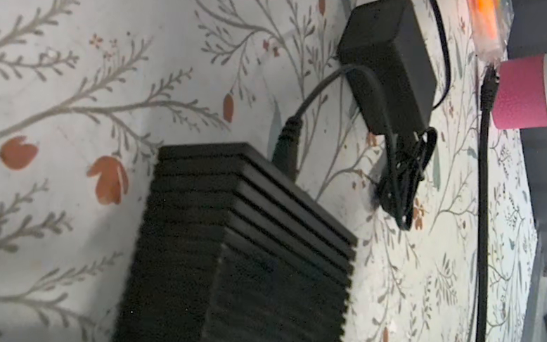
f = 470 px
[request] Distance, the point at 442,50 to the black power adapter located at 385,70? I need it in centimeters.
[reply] 15.9
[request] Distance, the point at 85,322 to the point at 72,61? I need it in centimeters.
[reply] 5.5
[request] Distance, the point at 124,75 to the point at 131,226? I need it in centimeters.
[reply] 3.5
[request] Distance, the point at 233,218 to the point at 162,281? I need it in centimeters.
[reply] 2.1
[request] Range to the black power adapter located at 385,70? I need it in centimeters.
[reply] 21.8
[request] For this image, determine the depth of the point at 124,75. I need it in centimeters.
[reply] 11.2
